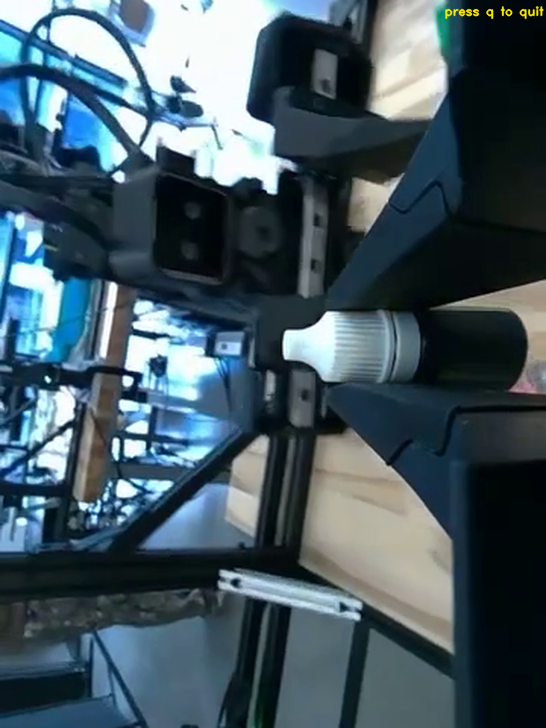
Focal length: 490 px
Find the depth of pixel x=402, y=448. about 0.071 m
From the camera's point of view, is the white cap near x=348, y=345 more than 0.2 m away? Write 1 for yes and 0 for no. 0
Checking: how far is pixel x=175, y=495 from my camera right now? about 0.506 m
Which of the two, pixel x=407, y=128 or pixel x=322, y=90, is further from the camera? pixel x=322, y=90
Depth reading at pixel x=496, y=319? about 0.097 m
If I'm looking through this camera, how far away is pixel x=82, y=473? about 1.447 m
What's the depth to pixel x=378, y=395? about 0.081 m
